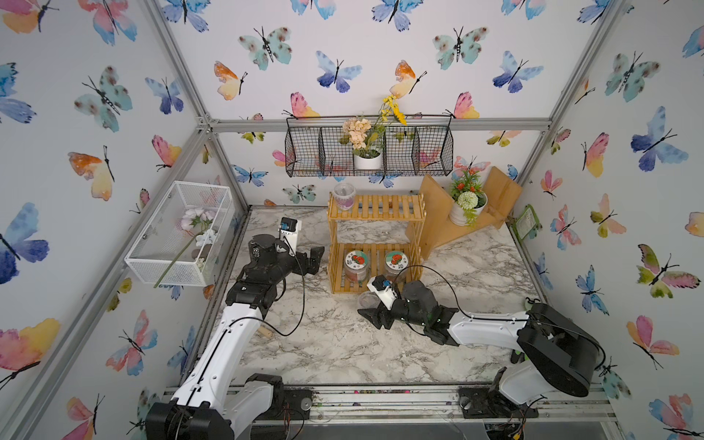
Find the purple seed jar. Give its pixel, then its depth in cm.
(344, 192), 80.7 cm
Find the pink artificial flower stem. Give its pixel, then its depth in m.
(197, 220), 0.759 m
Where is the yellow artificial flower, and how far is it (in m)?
(390, 103), 0.834 m
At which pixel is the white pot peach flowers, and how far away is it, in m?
(365, 138), 0.842 m
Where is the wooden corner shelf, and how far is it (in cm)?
(433, 227), 95.5 cm
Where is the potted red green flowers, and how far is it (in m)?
(467, 191), 0.959 m
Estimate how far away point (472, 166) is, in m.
1.104
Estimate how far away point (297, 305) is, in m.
0.945
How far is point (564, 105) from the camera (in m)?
0.890
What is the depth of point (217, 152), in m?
1.019
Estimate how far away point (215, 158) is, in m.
1.035
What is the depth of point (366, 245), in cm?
108.9
